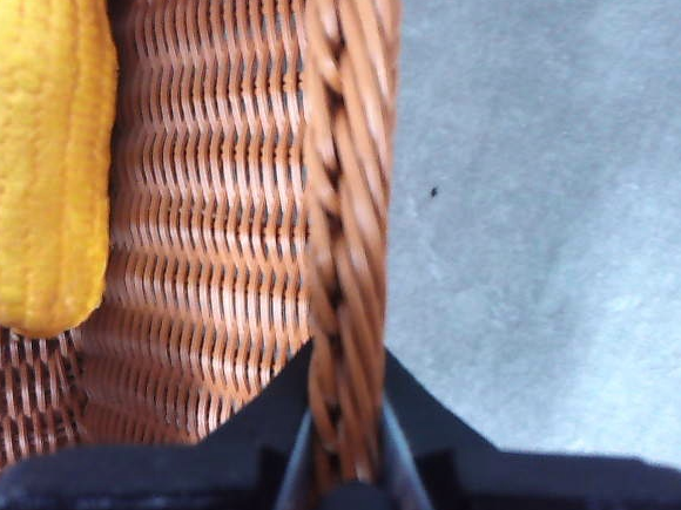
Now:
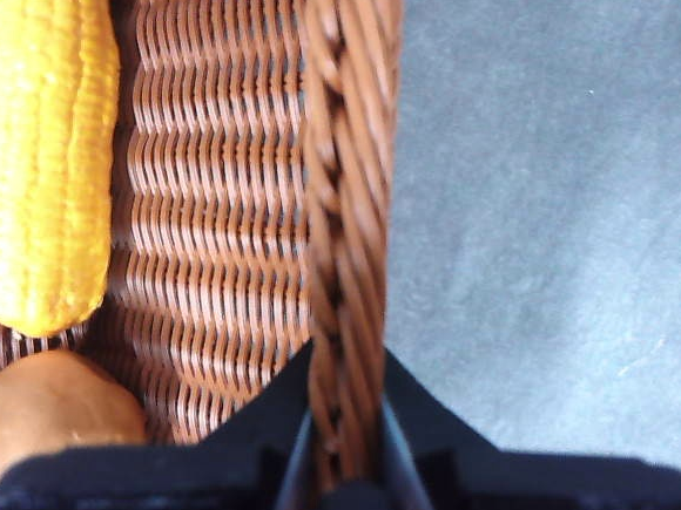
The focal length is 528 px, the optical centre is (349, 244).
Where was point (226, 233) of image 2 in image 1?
moved
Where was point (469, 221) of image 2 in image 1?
[568, 232]
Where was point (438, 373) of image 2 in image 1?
[518, 386]
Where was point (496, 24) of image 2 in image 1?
[619, 33]
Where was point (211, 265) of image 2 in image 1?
moved
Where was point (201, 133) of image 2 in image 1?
moved
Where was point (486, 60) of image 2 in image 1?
[605, 69]
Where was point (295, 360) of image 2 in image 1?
on the gripper
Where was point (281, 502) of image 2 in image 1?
on the gripper
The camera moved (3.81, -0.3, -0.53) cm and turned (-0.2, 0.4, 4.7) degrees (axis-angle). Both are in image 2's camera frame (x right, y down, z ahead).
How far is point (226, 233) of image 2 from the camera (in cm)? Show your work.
Same point in image 1: it moved, so can't triangulate
Depth ~ 18.1 cm
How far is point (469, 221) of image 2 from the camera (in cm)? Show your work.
Same point in image 1: (568, 232)
Lens distortion: small
Corrected for the turn = (568, 232) rotated by (0.2, -0.4, -4.7) degrees = (562, 212)
Disparity in x = 562 - 469 = 93 px
Pixels from centre = 562 - 349 = 213 px
Depth = (focal length * move right - pixels from centre * move ahead) / disparity = (528 * 3.81 - 213 * (-0.53)) / 93 = (2011.68 - (-112.89)) / 93 = 2124.57 / 93 = 22.8 cm
